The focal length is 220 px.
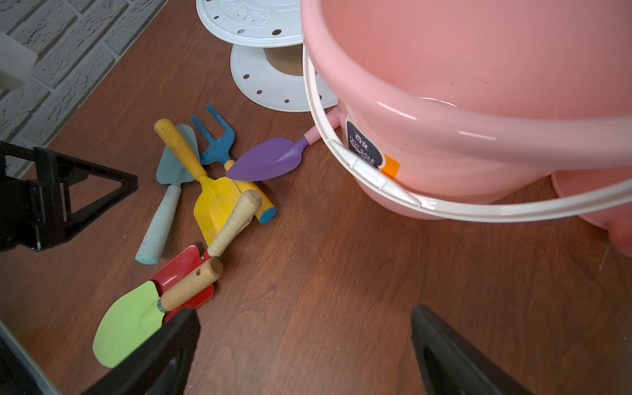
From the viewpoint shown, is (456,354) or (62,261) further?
(62,261)

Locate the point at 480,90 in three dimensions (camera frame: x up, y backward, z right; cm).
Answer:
(9.2, -21.1, 16.7)

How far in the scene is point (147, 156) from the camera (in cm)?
36.0

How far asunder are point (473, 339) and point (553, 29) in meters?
0.242

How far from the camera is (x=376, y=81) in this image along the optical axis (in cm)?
9.5

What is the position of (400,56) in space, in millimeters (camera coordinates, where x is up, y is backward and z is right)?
(124, -214, 92)

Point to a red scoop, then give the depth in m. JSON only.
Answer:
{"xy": [178, 271], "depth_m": 0.271}

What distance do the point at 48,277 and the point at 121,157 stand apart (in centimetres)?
18.8

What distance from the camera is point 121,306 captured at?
0.271 metres

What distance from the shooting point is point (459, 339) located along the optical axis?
71 mm

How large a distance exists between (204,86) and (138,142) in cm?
14.3

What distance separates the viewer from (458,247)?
229 millimetres

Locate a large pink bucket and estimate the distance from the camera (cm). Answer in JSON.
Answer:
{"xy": [478, 147], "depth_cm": 8.3}

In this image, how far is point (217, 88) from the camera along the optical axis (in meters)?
0.385

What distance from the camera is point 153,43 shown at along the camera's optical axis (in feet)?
1.557

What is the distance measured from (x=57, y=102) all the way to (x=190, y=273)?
0.561 m

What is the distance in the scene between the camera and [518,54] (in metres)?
0.183

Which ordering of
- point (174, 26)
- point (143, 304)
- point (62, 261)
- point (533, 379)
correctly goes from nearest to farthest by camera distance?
point (533, 379)
point (143, 304)
point (62, 261)
point (174, 26)

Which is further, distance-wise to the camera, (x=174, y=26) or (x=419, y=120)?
(x=174, y=26)
